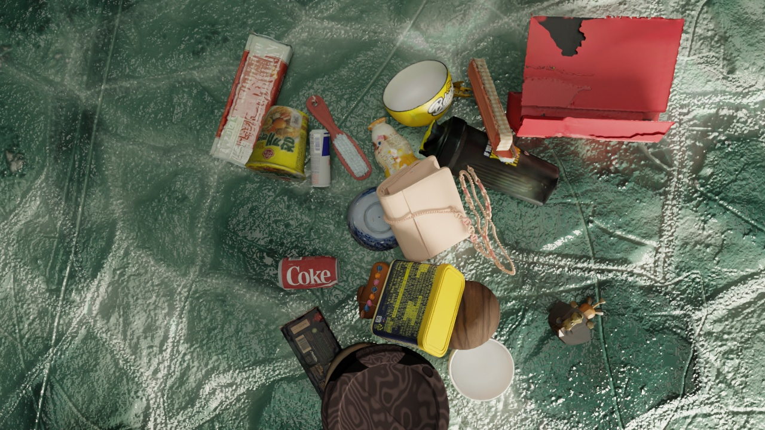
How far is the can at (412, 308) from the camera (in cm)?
86.5
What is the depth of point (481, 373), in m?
0.875
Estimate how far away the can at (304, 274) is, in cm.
91.7
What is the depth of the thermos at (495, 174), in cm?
89.4
